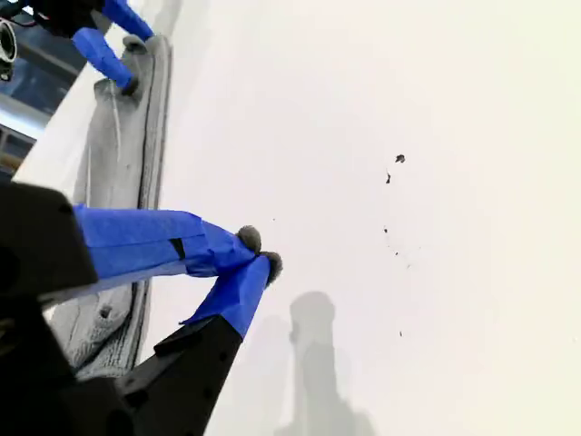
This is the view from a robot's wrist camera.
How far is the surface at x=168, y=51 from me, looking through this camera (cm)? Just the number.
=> 38
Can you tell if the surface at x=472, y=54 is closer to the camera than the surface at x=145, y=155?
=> yep
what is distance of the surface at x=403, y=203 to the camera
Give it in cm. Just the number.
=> 15
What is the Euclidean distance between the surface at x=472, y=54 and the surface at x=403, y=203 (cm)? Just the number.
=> 6
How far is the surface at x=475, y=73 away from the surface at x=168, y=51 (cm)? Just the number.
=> 31
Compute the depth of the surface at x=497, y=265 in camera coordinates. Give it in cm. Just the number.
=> 12
